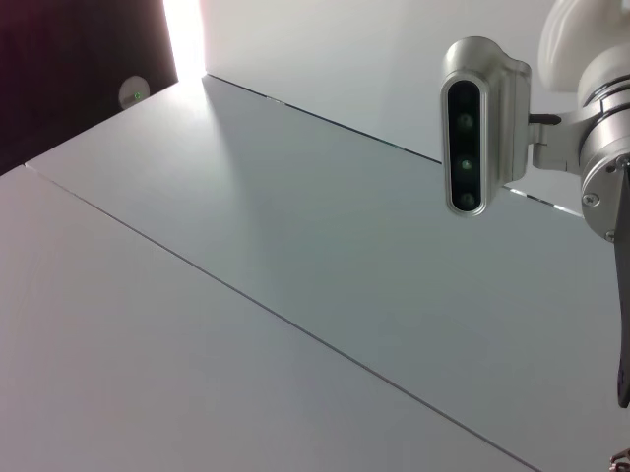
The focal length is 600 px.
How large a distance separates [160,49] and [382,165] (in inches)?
80.06

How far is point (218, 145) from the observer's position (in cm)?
98.3

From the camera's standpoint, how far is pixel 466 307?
0.717m

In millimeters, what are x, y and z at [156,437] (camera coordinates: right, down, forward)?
(-150, 196, 596)

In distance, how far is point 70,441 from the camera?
1.944 feet

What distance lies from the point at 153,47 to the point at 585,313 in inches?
92.78

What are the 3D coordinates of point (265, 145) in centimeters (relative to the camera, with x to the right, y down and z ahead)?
(-7.1, -15.4, 98.1)

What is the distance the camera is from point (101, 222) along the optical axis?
84.1 centimetres

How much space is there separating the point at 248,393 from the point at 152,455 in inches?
4.36

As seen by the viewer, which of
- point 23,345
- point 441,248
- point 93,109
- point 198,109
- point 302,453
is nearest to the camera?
point 302,453

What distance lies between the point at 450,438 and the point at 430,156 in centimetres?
47.3

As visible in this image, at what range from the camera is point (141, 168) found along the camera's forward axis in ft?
3.070

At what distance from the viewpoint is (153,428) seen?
0.603m

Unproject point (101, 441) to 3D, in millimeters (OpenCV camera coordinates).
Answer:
(-202, 199, 592)

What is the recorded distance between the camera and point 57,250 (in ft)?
2.617

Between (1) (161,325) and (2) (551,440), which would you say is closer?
(2) (551,440)

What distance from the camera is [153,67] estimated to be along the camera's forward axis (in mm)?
2705

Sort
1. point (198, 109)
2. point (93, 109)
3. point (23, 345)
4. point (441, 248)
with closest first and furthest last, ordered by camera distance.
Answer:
point (23, 345) → point (441, 248) → point (198, 109) → point (93, 109)

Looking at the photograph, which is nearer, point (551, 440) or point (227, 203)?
point (551, 440)

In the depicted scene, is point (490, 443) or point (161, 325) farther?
point (161, 325)

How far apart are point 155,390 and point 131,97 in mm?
2317

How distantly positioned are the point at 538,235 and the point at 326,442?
16.45 inches

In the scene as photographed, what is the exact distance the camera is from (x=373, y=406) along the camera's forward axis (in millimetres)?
620
